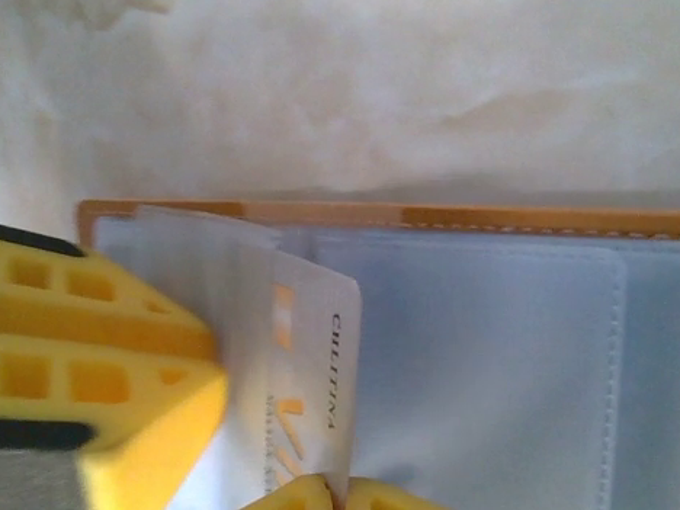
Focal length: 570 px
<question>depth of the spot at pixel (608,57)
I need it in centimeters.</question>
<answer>8.3 centimeters.</answer>
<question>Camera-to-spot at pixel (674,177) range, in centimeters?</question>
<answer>7.9 centimeters.</answer>
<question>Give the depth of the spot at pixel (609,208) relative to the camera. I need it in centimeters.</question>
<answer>8.4 centimeters.</answer>
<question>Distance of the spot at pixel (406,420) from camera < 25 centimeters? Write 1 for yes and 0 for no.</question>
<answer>1</answer>
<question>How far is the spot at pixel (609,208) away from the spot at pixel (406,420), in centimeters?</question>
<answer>4.9 centimeters.</answer>
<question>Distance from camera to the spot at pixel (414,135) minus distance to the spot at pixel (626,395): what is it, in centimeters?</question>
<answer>2.2 centimeters.</answer>
